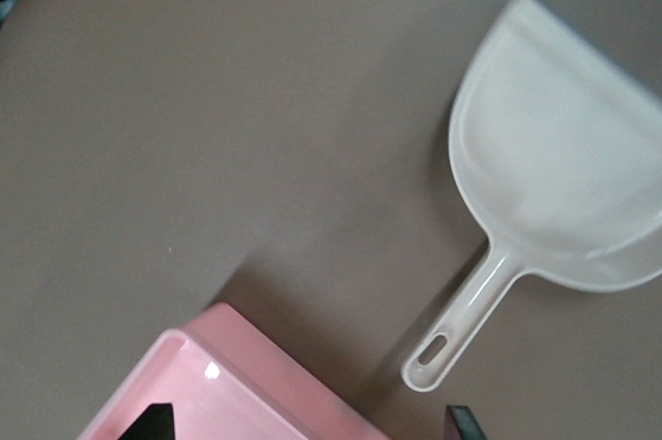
### The dustpan handle near column 494, row 275 — how long is it in inches? A rough figure will do. Return JSON.
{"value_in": 5}

### Am I right that the dustpan handle near column 494, row 275 is wider than 0.7 in? Return JSON.
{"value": true}

